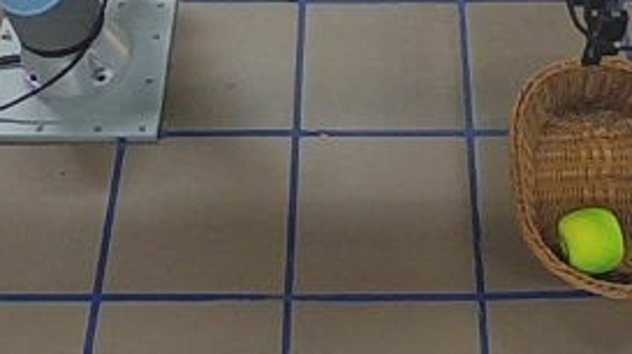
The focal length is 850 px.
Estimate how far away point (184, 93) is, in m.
1.220
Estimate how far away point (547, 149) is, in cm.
114.8
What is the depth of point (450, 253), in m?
1.093
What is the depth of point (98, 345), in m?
1.034
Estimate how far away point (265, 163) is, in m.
1.160
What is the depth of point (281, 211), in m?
1.122
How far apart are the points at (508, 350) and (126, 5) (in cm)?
74.9
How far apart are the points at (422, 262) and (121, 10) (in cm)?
59.4
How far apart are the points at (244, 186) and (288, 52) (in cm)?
23.0
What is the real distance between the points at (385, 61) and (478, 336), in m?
0.434
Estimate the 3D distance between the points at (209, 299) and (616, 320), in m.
0.504
